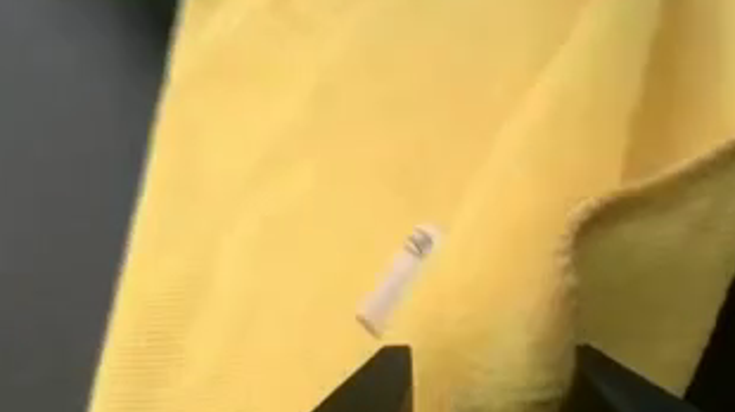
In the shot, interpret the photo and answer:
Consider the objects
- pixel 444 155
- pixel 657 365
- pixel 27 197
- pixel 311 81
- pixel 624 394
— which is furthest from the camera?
pixel 27 197

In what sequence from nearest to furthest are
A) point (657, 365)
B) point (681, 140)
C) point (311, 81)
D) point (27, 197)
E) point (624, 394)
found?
point (624, 394) < point (657, 365) < point (681, 140) < point (311, 81) < point (27, 197)

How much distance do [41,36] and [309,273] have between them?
0.304 m

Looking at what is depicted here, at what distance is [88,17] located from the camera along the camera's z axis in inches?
16.07

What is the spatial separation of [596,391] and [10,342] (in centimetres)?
25.8

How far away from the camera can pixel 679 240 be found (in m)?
0.128

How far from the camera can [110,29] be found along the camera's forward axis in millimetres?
383

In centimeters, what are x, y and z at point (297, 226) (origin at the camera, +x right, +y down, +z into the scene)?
(-1.9, 0.6, 21.6)

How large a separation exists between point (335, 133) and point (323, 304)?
2.26 inches

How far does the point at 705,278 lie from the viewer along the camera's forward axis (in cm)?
13.0

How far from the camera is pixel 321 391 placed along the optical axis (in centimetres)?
17.8

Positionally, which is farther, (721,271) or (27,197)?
(27,197)

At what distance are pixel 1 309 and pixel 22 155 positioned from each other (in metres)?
0.092

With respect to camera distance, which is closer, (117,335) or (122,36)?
(117,335)

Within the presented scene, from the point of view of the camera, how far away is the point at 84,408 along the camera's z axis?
0.239 m

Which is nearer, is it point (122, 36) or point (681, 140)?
point (681, 140)

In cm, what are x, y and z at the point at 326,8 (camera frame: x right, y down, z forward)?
(-1.4, -6.7, 26.8)

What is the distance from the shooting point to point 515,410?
10.3 cm

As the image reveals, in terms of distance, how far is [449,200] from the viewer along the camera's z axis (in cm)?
18.7

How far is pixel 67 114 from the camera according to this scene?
363mm

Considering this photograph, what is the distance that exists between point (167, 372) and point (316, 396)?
53 mm

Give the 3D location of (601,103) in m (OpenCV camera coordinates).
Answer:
(0.049, -0.021, 0.157)

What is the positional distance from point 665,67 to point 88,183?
0.232 meters
